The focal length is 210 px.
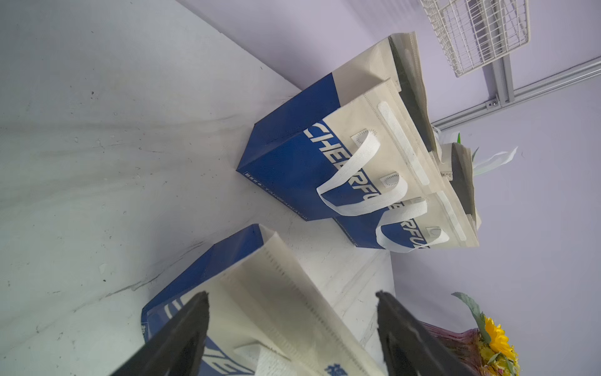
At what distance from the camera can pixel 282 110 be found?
356mm

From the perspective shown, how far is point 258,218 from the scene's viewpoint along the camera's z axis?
15.48 inches

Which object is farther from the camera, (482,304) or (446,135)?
(446,135)

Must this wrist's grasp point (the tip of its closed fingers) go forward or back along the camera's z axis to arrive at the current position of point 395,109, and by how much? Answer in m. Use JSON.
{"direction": "forward", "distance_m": 0.140}

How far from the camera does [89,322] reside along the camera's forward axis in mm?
222

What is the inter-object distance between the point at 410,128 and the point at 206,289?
260 mm

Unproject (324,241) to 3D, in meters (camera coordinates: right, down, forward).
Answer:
(0.070, 0.126, 0.510)

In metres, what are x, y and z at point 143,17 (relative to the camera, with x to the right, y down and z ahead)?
(-0.234, -0.242, 0.325)

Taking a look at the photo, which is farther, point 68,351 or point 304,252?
point 304,252

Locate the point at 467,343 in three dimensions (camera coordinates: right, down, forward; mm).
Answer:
(394, 337, 481)

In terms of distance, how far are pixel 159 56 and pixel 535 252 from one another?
934 mm

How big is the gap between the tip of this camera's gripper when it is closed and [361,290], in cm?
55.4

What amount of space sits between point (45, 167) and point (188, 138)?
0.511 feet

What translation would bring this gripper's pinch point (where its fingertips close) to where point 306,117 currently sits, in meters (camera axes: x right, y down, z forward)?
(0.016, -0.139, 0.199)

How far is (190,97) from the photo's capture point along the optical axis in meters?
0.351

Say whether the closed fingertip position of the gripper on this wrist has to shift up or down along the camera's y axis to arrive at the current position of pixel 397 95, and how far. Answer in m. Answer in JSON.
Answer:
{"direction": "up", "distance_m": 0.139}

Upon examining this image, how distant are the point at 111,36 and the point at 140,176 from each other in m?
0.188

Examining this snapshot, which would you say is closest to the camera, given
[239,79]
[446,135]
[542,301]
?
[239,79]

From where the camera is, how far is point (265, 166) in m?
0.341

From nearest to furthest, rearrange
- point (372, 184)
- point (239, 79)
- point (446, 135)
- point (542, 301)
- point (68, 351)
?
point (68, 351), point (372, 184), point (239, 79), point (542, 301), point (446, 135)

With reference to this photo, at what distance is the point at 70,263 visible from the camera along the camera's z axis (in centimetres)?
22.1

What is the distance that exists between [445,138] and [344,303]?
2.083 ft

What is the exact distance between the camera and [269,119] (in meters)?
0.379

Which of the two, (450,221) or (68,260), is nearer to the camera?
(68,260)

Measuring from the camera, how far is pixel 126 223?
0.853 feet

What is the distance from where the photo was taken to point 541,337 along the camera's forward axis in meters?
0.518

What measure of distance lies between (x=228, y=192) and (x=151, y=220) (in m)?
0.117
